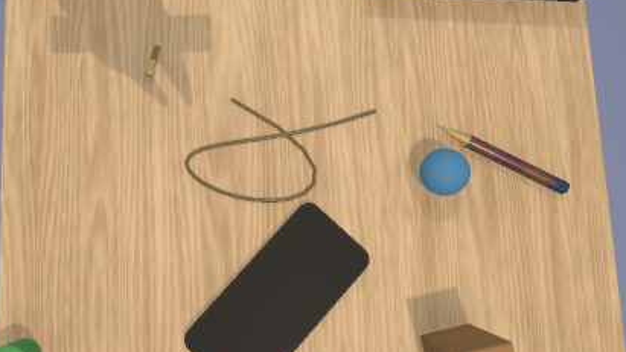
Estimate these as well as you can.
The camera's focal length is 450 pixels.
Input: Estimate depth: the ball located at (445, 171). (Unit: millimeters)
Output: about 371 mm
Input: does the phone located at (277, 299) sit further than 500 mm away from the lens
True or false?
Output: false
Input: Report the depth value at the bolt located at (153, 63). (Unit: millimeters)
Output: about 383 mm
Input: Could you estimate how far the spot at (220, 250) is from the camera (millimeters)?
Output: about 378 mm
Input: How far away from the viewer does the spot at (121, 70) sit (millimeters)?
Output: about 386 mm
